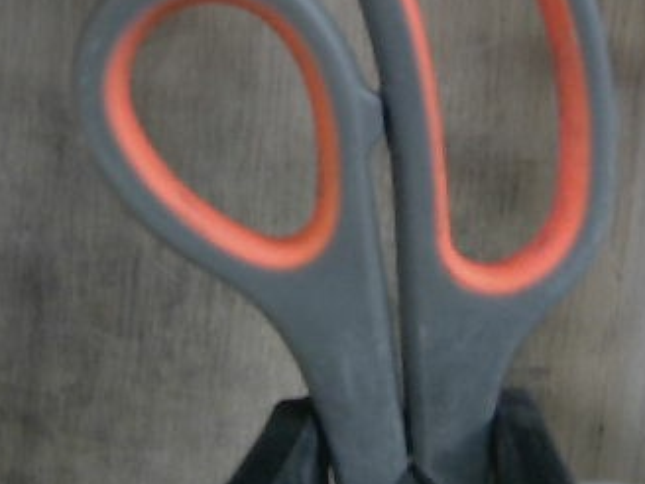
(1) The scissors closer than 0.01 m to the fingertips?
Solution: No.
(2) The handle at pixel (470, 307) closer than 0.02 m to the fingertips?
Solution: No.
